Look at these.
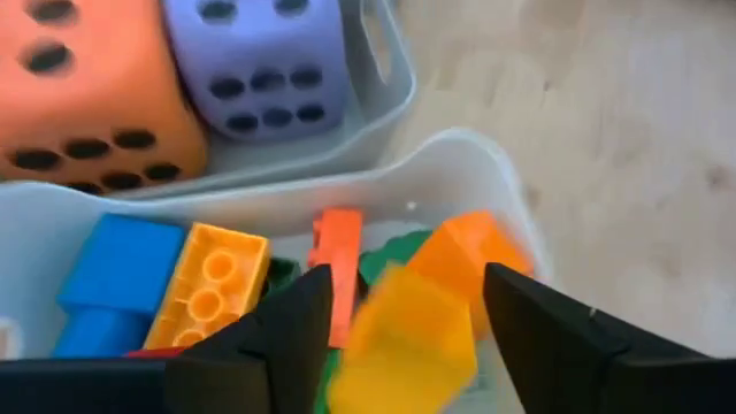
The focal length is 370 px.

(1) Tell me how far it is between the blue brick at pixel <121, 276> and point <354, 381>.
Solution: 9.5 cm
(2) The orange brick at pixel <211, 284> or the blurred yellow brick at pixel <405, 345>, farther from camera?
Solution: the orange brick
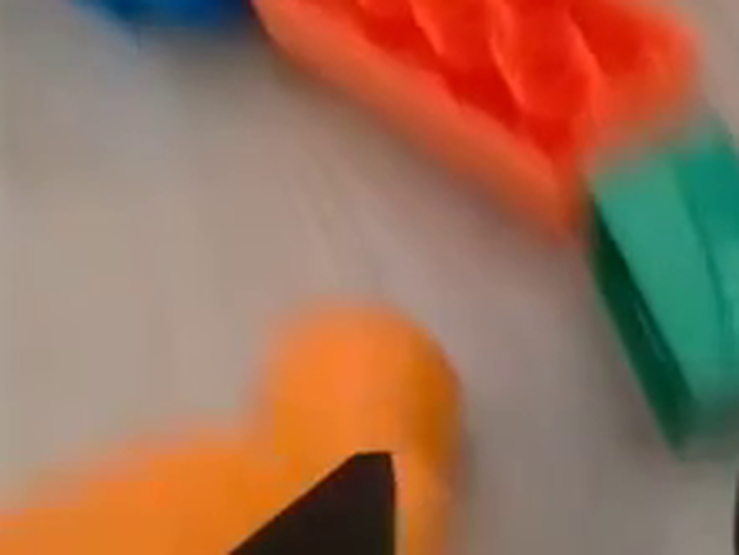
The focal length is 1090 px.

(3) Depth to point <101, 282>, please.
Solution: 18.3 cm
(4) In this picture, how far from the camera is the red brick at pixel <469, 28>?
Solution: 16.3 cm
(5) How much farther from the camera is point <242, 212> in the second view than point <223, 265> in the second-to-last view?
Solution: 2.5 cm
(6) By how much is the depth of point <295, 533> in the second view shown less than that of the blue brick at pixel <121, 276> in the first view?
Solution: 5.4 cm
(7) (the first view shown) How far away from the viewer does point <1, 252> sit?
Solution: 12.9 cm
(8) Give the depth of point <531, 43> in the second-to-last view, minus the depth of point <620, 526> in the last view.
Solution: 14.3 cm
